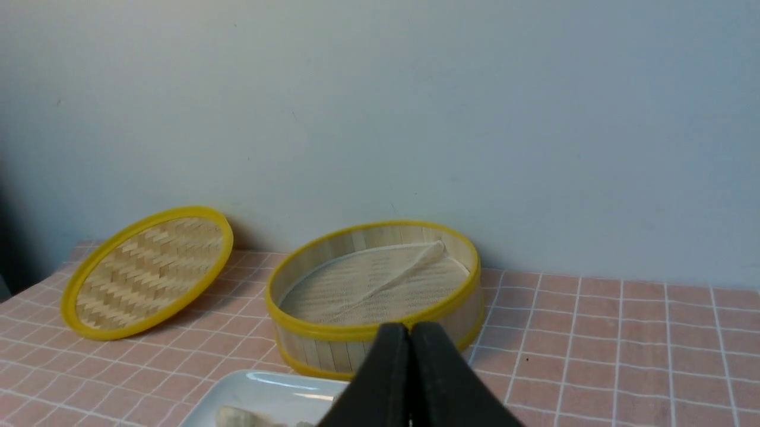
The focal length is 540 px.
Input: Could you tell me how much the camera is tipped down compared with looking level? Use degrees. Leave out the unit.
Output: 23
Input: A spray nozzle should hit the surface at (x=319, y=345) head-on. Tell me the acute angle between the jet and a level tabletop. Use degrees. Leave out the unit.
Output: 0
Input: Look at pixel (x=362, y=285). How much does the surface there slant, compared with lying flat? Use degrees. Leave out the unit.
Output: 2
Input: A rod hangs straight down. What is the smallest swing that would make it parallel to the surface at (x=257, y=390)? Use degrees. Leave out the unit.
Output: 60
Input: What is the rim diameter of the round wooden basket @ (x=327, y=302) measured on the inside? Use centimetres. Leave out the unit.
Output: 25.3
